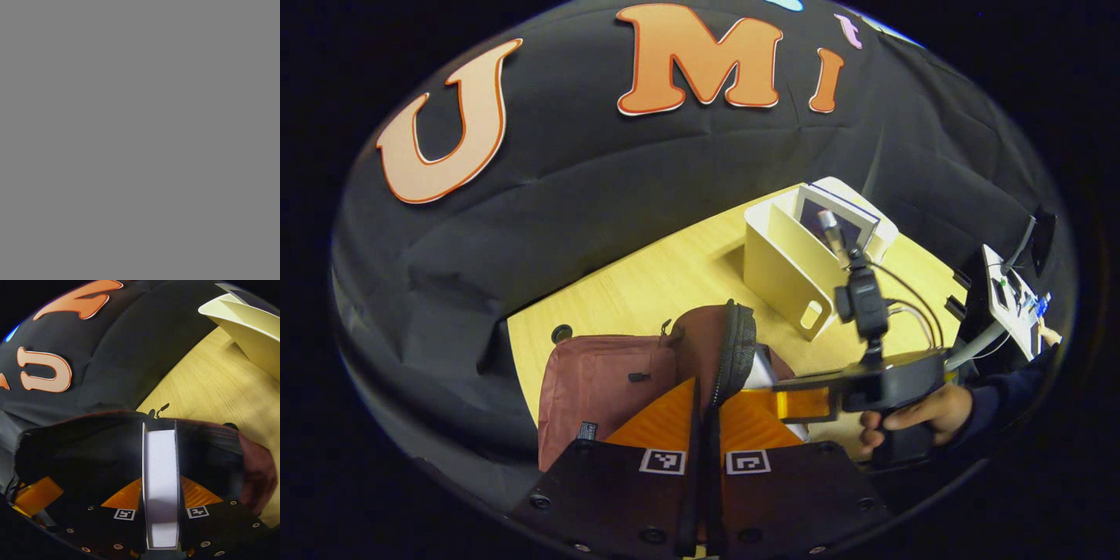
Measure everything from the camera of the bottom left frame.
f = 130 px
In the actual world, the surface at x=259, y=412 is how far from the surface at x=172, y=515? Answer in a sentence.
The straight-line distance between the surface at x=259, y=412 and the surface at x=172, y=515 is 24.5 cm.
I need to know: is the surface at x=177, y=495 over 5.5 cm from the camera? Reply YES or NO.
YES
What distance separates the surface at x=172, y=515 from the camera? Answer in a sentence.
Along the camera's viewing axis, the surface at x=172, y=515 is 7.5 cm out.
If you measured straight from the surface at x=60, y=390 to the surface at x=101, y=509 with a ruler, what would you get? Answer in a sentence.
The vector from the surface at x=60, y=390 to the surface at x=101, y=509 has a length of 56.1 cm.
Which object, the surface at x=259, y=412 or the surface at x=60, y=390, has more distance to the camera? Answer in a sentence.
Between the surface at x=259, y=412 and the surface at x=60, y=390, the more distant from the lens is the surface at x=60, y=390.
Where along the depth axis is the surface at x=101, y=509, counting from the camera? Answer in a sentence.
The surface at x=101, y=509 has a depth from the camera of 6.2 cm.
